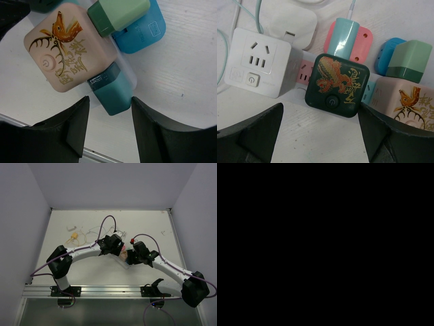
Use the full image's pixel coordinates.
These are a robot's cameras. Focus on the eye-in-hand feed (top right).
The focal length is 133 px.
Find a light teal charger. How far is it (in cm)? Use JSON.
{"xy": [343, 35], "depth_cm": 14.3}
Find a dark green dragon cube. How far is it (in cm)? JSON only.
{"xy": [337, 84], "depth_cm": 13.0}
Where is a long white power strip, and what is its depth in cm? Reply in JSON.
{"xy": [299, 92], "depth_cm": 22.3}
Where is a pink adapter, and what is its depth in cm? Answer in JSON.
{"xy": [363, 37], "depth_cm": 19.1}
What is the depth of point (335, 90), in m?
0.131
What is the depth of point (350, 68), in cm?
12.9
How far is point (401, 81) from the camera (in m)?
0.133
